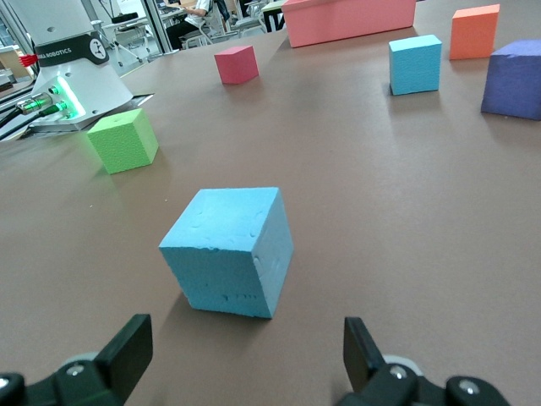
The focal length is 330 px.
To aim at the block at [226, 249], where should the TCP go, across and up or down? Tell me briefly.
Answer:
Needs 14 millimeters to the left and 33 millimeters up to point at the block at [226, 249].
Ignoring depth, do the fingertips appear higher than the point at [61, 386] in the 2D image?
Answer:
Yes.
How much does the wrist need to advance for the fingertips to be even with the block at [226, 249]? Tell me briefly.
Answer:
The block at [226, 249] is 20 millimeters ahead.
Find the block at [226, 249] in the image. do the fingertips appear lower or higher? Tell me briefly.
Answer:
In the image, the fingertips appear lower than the block at [226, 249].
